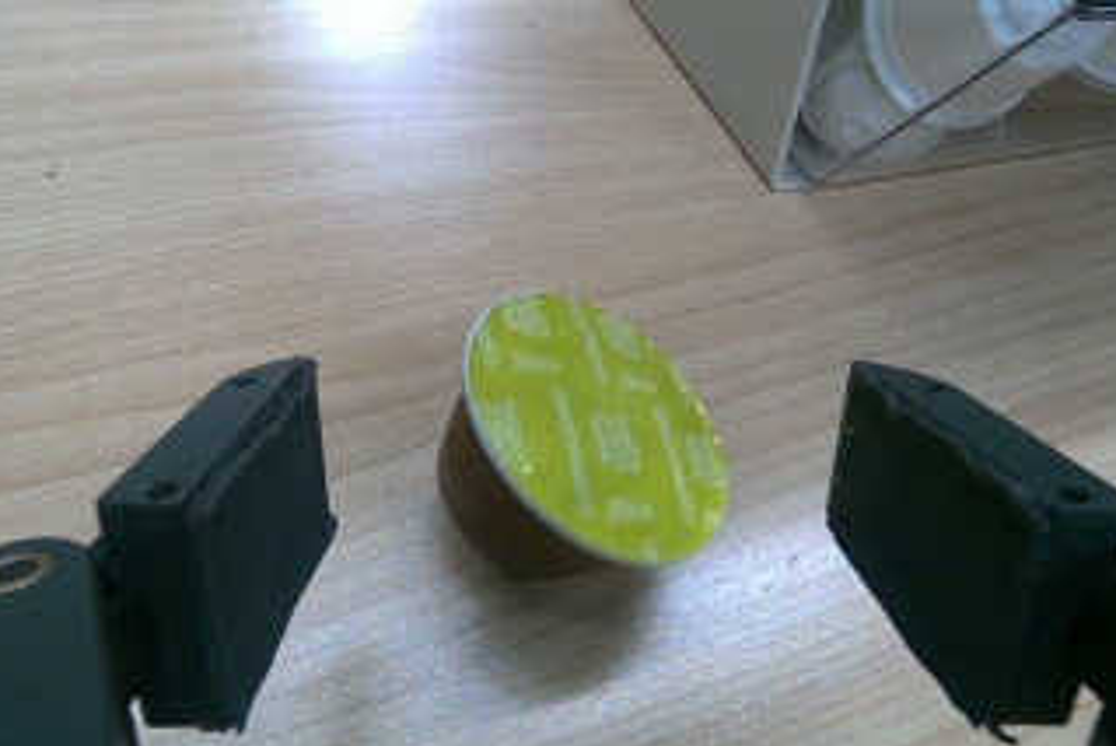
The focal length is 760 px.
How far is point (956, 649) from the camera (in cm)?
8.1
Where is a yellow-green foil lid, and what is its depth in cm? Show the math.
Location: (589, 422)
Edges: (501, 305), (688, 554)
Size in pixels = sqrt((688 - 501)**2 + (554 - 305)**2) = 311 px
Real size ~ 5.2 cm
Depth = focal length * real size / size in pixels = 760 * 5.2 / 311 = 12.7 cm
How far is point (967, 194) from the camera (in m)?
0.233
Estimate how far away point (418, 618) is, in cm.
14.1
